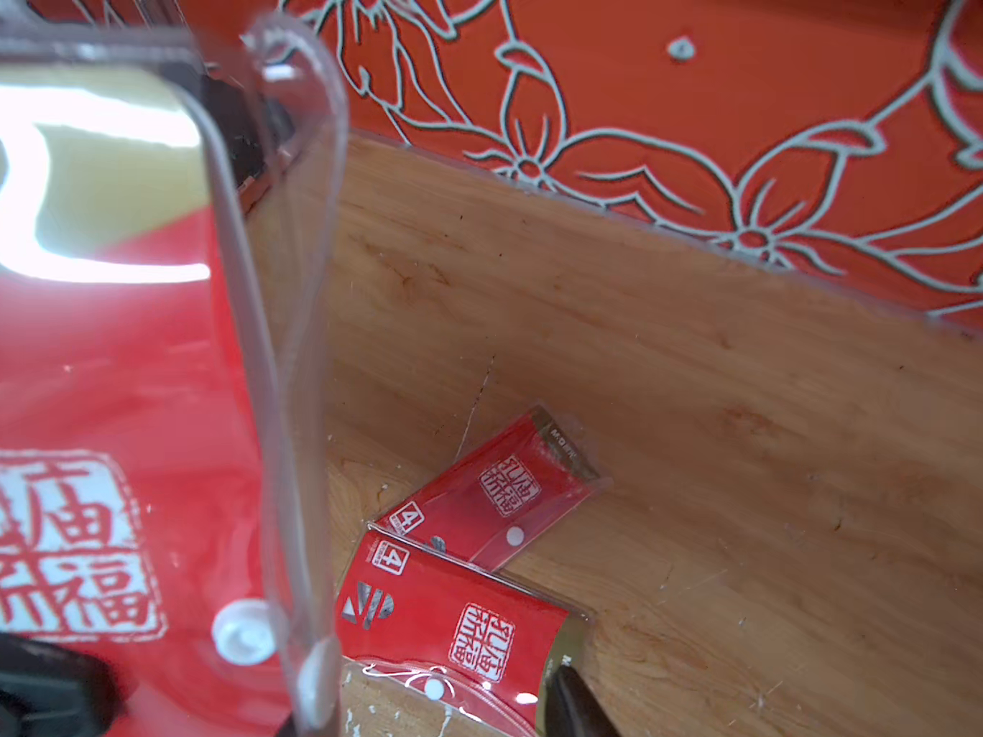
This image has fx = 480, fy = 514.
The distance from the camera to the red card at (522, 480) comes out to 37.1 centimetres.
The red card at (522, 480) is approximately 7.7 centimetres in width.
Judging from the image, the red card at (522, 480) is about 13.2 centimetres long.
